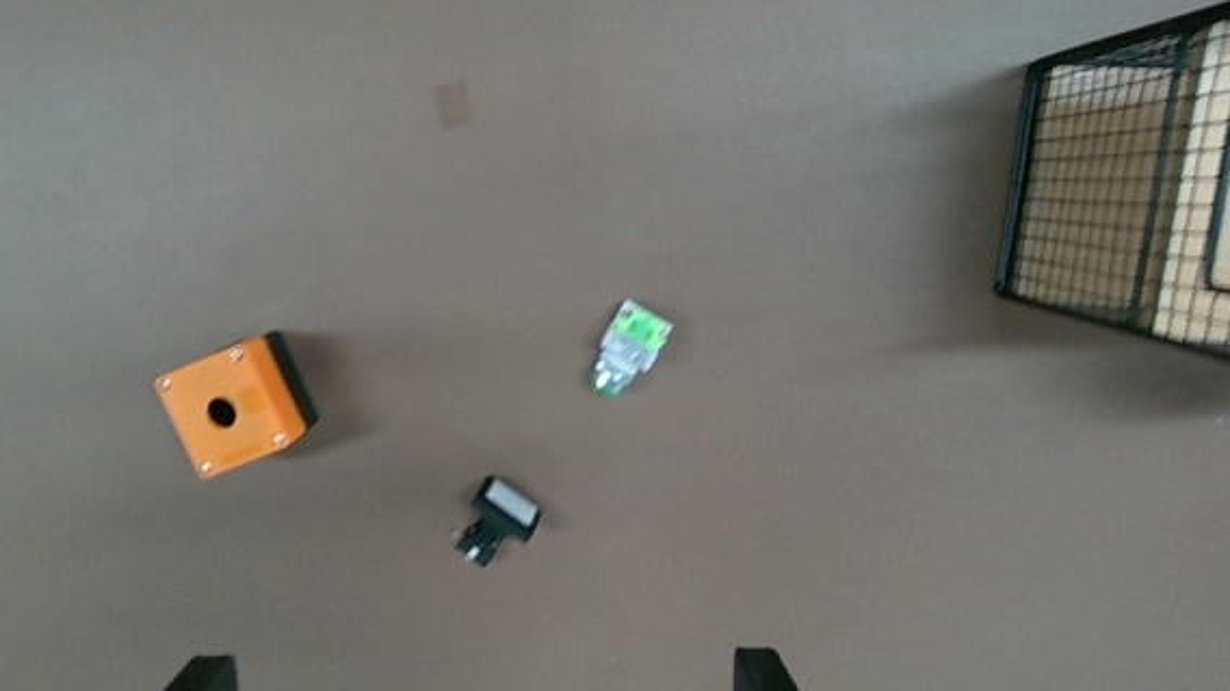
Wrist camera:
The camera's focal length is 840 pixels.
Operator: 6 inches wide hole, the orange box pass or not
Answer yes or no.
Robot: yes
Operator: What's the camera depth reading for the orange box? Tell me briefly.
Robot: Close to 22.4 inches.
